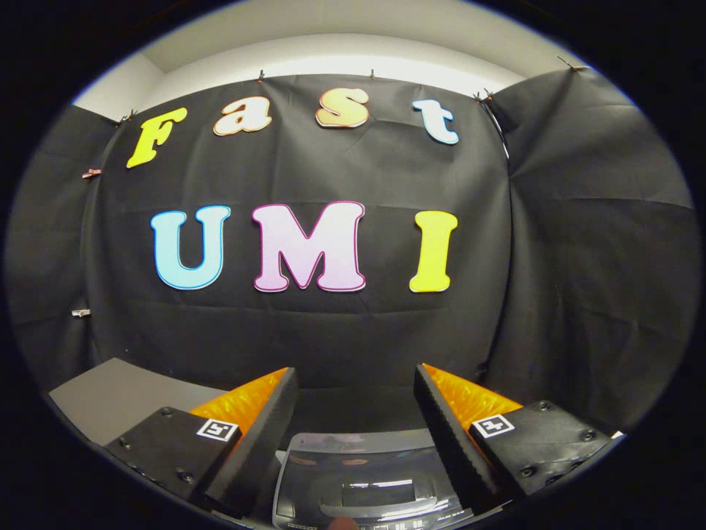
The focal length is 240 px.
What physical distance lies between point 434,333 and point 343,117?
3.191 ft

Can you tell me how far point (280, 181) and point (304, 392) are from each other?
86.7cm

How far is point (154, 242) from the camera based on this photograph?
2.180 ft

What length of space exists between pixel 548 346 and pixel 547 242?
417mm

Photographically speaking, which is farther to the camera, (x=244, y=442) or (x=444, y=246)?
(x=444, y=246)

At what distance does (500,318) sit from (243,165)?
46.27 inches

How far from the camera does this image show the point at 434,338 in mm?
809

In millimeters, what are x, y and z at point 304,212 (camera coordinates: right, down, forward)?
(-154, -194, 746)

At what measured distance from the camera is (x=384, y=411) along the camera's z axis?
2.644ft

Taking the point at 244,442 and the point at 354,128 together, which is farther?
the point at 354,128

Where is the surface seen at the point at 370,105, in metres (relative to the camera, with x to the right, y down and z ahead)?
(0.064, -0.714, 0.741)

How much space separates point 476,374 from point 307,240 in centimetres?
91.8

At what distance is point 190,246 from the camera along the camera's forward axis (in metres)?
0.695

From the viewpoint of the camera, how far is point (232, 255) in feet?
2.391

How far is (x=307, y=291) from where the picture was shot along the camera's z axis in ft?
2.503

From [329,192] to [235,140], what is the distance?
0.435 meters

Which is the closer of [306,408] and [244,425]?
[244,425]

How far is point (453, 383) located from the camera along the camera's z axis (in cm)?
10.8

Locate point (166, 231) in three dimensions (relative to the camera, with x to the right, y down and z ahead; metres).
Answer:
(-0.669, -0.147, 0.669)

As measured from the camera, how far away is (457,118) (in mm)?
784

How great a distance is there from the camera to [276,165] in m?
0.723
